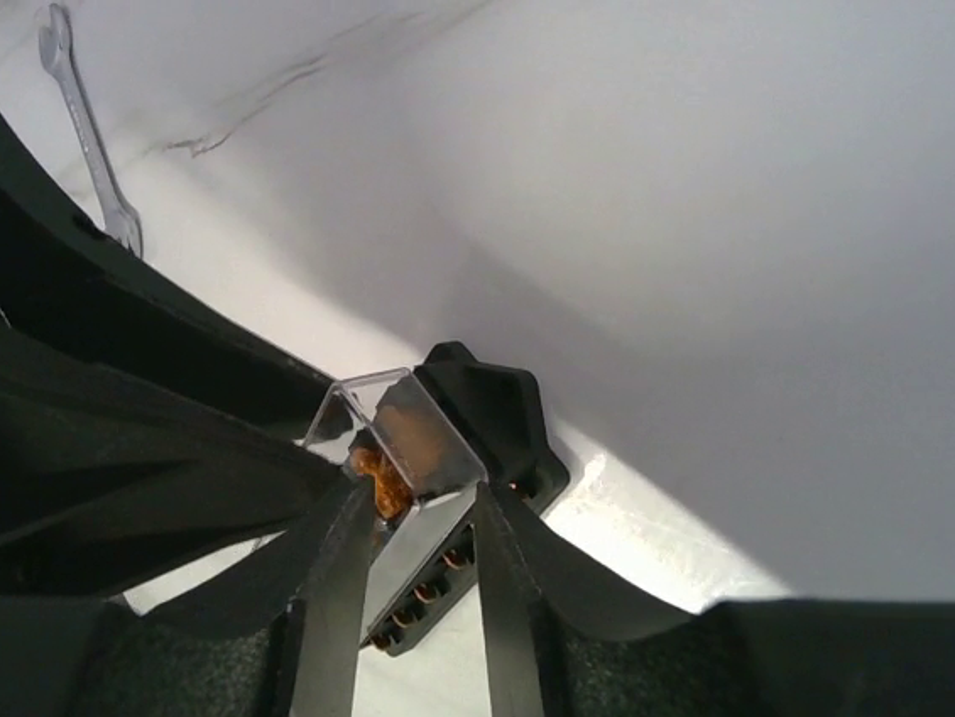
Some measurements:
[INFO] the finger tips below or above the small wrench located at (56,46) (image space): Below
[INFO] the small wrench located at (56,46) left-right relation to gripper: Left
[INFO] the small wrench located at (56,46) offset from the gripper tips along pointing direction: 30.9cm
